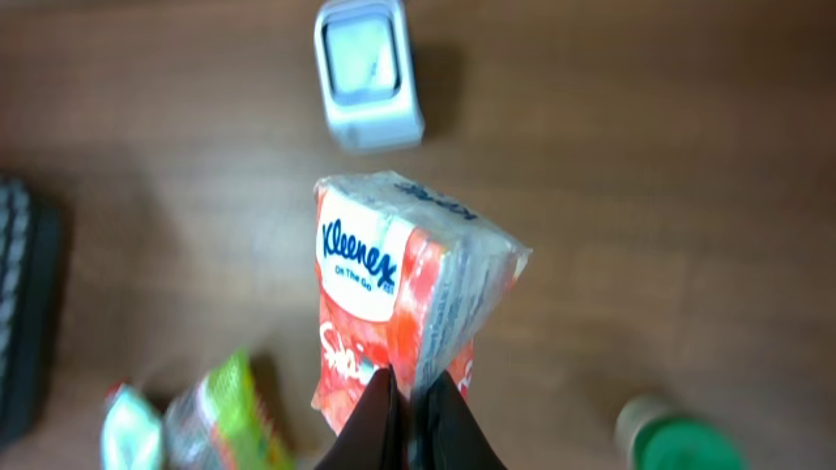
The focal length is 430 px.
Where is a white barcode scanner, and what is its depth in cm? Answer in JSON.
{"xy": [361, 37], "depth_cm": 39.4}
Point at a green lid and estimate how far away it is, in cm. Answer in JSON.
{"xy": [681, 444], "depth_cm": 30.8}
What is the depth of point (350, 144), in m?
0.461
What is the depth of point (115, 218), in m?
0.537
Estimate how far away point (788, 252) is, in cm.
36.5
